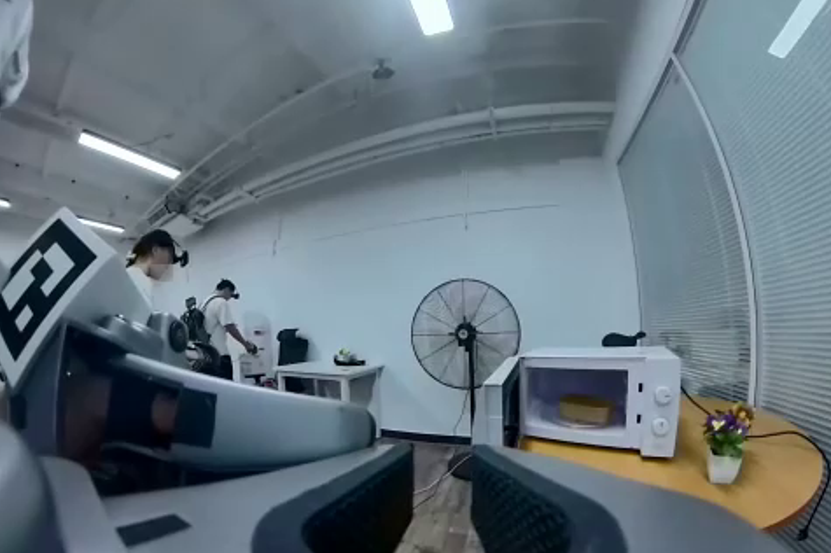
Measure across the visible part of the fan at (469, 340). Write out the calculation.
Physical size: about 75.4 cm
Endpoints: (431, 376), (510, 304)
Size in the image = sqrt((510 - 431)^2 + (376 - 304)^2) = 107 px
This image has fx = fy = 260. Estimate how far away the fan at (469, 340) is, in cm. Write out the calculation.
Distance from the camera = focal length * physical size / size in the image = 260 * 75.4 / 107 = 183.2 cm
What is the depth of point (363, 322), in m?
2.52
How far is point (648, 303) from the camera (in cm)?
158.2
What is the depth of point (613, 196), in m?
2.00
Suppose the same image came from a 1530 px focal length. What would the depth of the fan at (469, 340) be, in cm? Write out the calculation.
Distance from the camera = focal length * physical size / size in the image = 1530 * 75.4 / 107 = 1078.1 cm
